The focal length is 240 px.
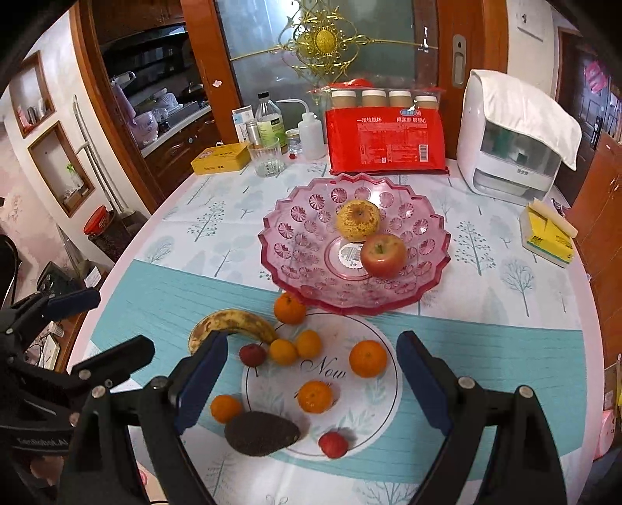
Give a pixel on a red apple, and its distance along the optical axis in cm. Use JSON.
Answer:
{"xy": [383, 255], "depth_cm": 30.2}

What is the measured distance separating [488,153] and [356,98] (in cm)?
31.1

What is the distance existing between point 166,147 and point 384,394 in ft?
5.524

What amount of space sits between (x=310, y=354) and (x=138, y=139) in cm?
157.4

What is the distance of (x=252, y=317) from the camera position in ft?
1.013

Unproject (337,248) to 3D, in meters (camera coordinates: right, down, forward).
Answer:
(0.042, -0.032, 0.396)

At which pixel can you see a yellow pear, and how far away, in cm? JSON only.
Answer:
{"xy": [358, 220], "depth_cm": 35.5}

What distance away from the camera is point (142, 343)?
10.1 centimetres

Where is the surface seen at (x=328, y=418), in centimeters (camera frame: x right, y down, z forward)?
(2.0, 18.2, 24.3)

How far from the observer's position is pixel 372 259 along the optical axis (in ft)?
1.011

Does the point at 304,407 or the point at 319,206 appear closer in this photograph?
the point at 304,407

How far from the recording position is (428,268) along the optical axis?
0.291 metres

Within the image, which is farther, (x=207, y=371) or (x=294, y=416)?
(x=294, y=416)

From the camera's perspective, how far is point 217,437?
234mm

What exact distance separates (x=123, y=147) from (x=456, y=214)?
1463mm

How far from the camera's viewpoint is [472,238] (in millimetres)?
375

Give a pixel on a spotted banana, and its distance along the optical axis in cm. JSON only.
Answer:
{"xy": [236, 321], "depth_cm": 30.7}

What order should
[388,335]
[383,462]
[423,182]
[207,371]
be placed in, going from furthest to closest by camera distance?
[423,182]
[388,335]
[383,462]
[207,371]

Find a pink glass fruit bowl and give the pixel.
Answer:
[295, 249]

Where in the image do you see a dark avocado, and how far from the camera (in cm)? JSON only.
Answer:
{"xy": [261, 433], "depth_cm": 20.0}

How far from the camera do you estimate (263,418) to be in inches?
8.56

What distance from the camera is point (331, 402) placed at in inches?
9.32
